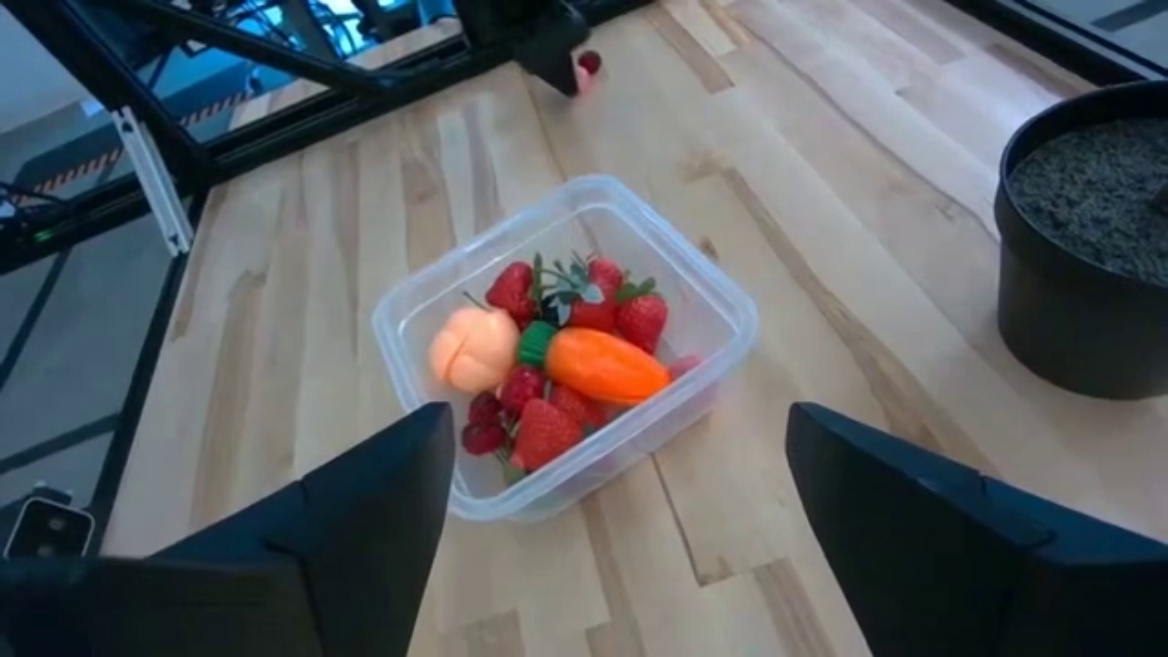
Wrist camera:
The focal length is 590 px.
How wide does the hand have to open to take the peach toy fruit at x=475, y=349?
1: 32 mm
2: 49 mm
2: 49 mm
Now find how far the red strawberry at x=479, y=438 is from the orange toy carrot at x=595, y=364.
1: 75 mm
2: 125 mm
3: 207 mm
1: 75 mm
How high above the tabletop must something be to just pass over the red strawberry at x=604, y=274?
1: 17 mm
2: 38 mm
2: 38 mm
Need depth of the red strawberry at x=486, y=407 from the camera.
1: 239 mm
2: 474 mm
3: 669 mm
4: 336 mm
4: 336 mm
